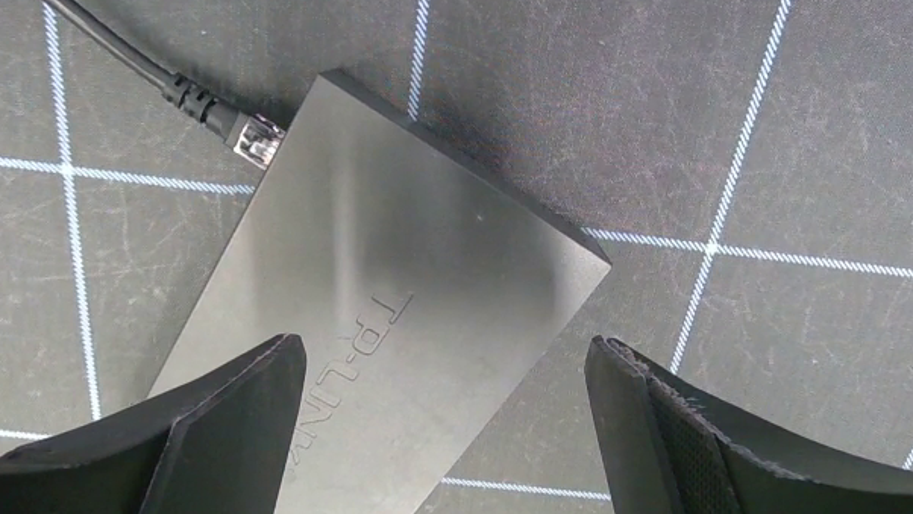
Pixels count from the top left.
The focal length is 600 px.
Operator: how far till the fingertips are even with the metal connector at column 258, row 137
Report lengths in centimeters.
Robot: 5.4 cm
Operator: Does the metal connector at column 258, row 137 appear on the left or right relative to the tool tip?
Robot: left
